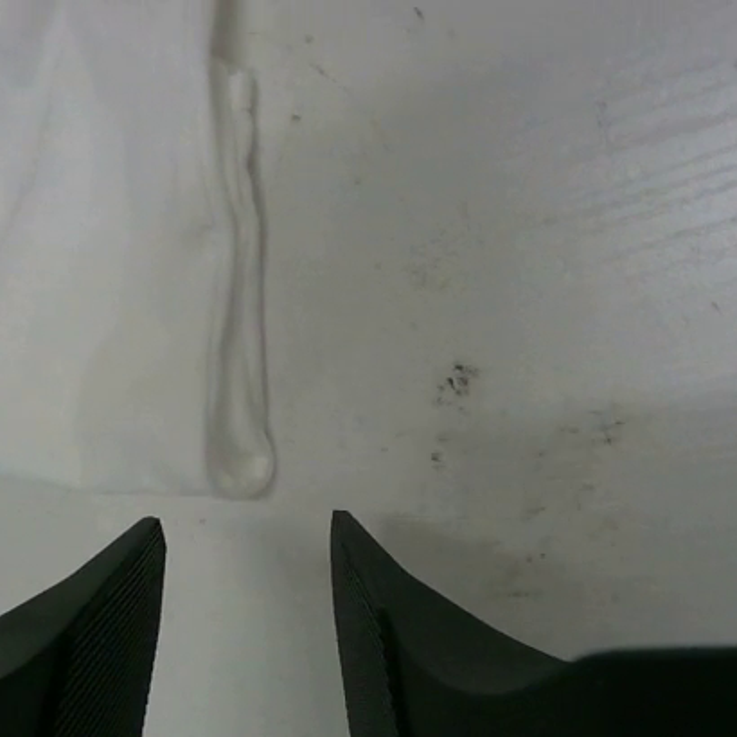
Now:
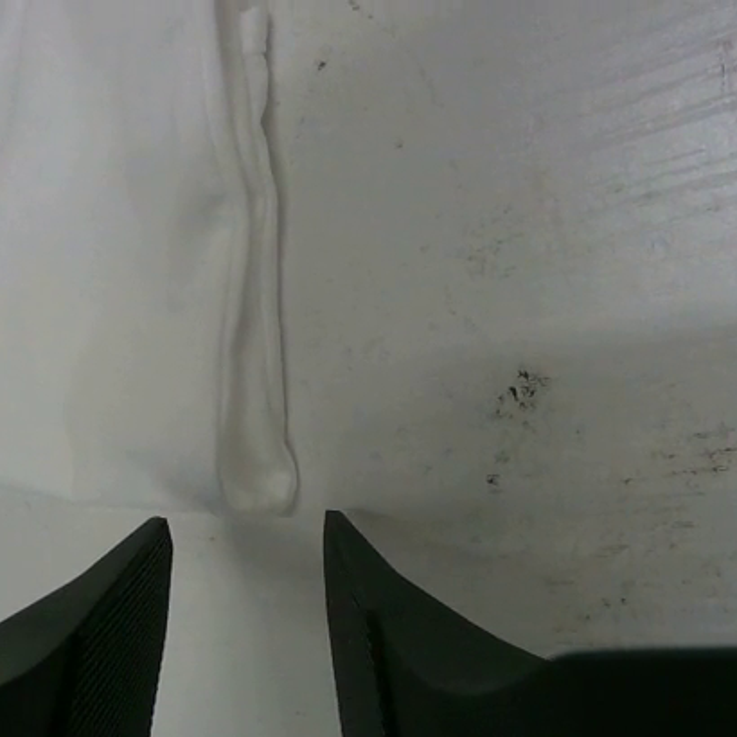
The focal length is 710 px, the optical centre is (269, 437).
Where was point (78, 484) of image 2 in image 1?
[86, 477]
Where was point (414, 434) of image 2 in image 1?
[371, 420]
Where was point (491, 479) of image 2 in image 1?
[435, 456]
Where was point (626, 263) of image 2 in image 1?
[534, 274]
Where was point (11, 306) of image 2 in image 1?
[32, 321]
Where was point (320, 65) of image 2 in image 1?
[295, 118]
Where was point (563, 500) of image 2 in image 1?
[492, 472]
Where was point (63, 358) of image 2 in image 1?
[76, 365]
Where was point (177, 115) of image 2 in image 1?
[177, 158]
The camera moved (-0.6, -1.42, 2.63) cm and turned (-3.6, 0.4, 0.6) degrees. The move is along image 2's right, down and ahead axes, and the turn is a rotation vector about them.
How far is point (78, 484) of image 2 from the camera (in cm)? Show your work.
Same point in image 1: (86, 477)
Lens distortion: small
With the camera's turn undone = (86, 477) rotated by (3.6, -0.4, -0.6) degrees = (81, 434)
Disparity in y = 434 − 484 = -50 px
Pixels from centre = 434 − 437 = -3 px
Depth = (focal length × move down − pixels from centre × move ahead) / disparity = (710 × (-1.42) − (-3) × 2.63) / (-50) = (-1008.2 − (-7.89)) / (-50) = -1000.31 / (-50) = 20.0 cm
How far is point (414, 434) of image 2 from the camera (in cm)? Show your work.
Same point in image 1: (371, 420)
Lens distortion: small
With the camera's turn undone = (371, 420) rotated by (3.6, -0.4, -0.6) degrees = (366, 374)
Disparity in y = 374 − 434 = -60 px
Pixels from centre = 374 − 437 = -63 px
Depth = (focal length × move down − pixels from centre × move ahead) / disparity = (710 × (-1.42) − (-63) × 2.63) / (-60) = (-1008.2 − (-165.69)) / (-60) = -842.51 / (-60) = 14.0 cm
